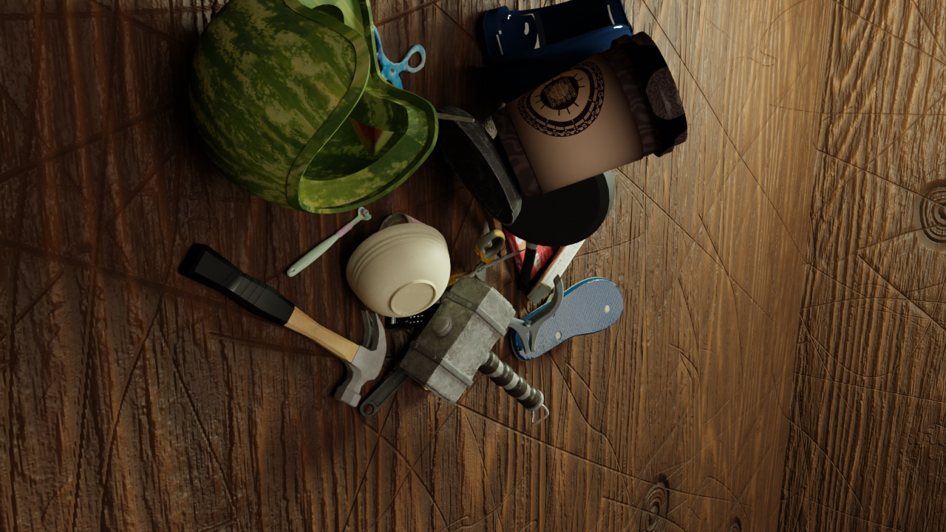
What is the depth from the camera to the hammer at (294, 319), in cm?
88.7
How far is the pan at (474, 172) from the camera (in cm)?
105.9
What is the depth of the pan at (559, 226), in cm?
114.3
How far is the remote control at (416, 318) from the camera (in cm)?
108.0
